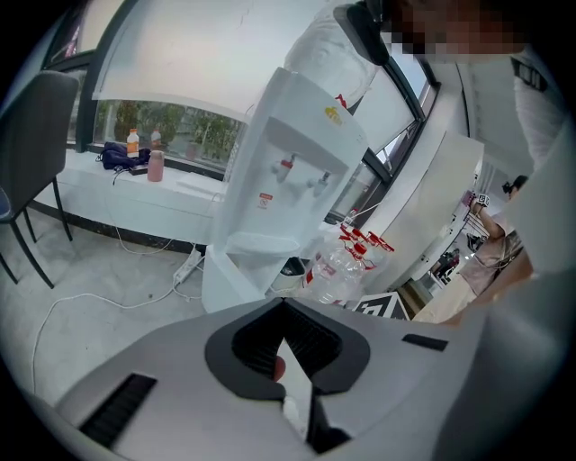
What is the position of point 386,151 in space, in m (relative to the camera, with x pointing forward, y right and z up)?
(1.223, 1.136, 0.903)

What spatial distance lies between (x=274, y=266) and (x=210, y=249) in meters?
0.291

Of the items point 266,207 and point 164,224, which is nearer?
point 266,207

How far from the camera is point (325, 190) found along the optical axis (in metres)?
0.374

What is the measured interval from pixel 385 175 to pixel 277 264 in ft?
4.640

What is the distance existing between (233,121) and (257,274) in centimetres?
90.2

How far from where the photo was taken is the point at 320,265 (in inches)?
28.12

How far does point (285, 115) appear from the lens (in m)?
0.204

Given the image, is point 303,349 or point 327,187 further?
point 327,187

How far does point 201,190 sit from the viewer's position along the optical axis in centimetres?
57.9

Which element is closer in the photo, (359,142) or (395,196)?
(359,142)

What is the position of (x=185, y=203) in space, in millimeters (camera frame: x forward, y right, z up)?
(527, -464, 119)

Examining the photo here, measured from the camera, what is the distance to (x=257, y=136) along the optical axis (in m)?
0.216

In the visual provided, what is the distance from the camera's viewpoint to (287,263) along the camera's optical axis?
821mm

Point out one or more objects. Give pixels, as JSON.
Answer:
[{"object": "water dispenser", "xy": [289, 179]}]

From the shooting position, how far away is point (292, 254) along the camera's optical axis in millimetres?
464

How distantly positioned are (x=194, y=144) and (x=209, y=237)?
0.599 metres

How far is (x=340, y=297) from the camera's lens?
625 millimetres
